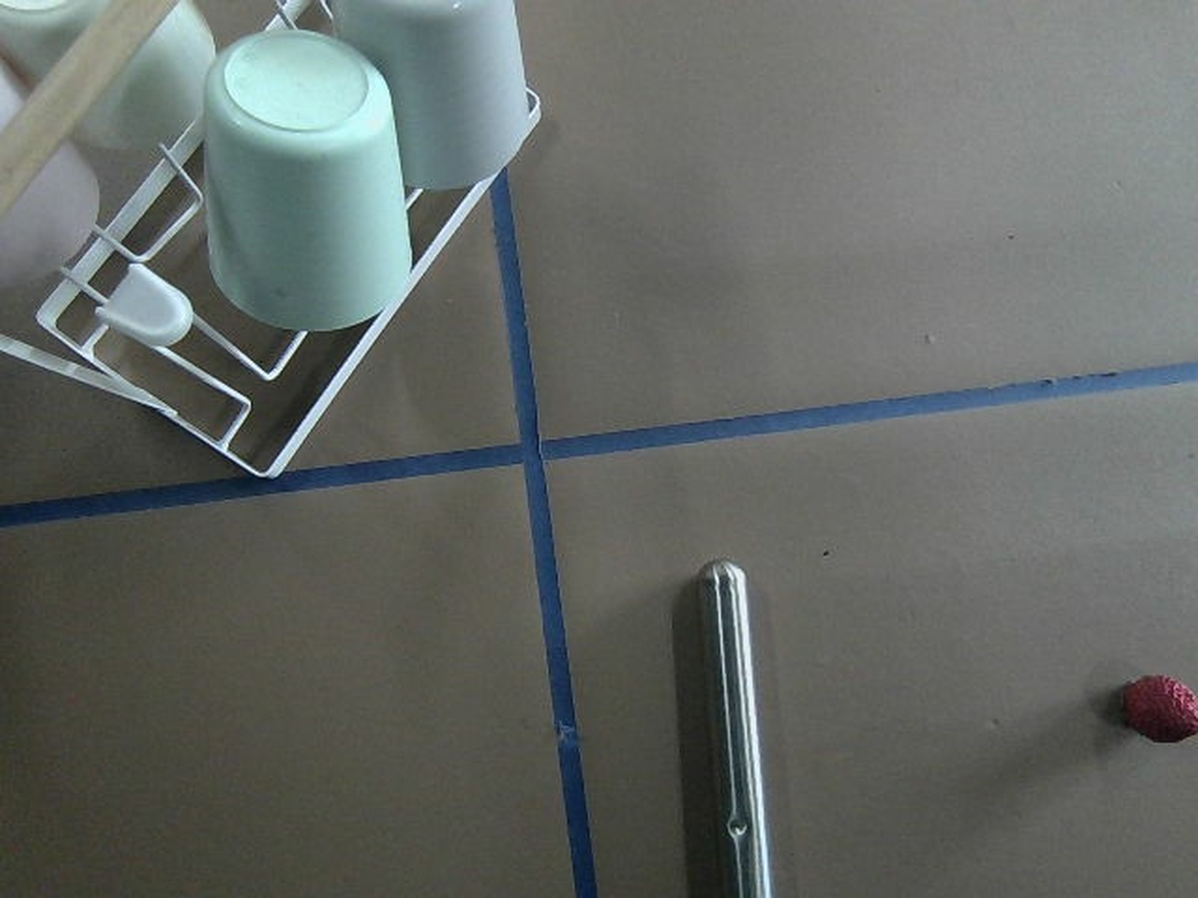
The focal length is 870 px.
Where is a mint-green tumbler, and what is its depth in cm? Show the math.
Location: (309, 247)
Opposite edges: (206, 191), (399, 169)
Apparent size = √((399 − 206)² + (191 − 169)²) = 194 px
Physical size ≈ 6.4 cm
Distance from the camera = focal length × physical size ÷ apparent size = 870 × 6.4 ÷ 194 = 28.7 cm
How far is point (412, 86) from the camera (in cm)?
29.9
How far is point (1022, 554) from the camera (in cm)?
43.1
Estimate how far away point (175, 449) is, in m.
0.409
